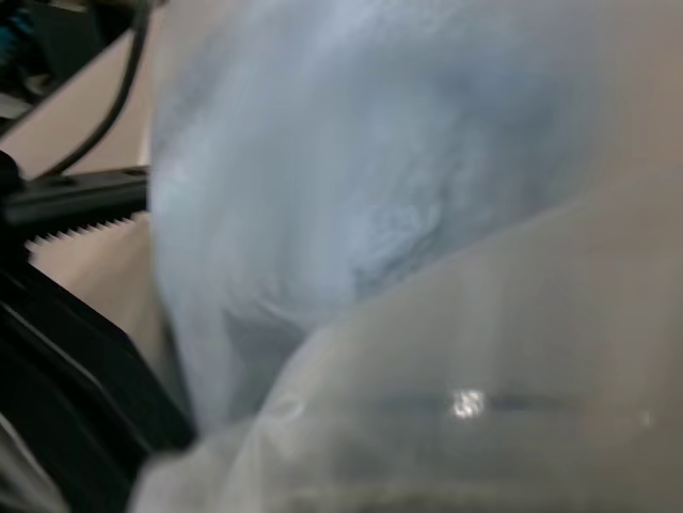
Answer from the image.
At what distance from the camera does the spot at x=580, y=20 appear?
Around 7.9 cm.
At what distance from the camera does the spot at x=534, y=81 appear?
Around 7.8 cm.
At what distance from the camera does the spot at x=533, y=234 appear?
Around 6.7 cm.
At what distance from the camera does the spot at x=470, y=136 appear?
Around 7.6 cm.
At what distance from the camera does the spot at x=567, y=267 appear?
Around 6.4 cm.
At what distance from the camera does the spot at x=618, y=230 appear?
Around 6.6 cm.
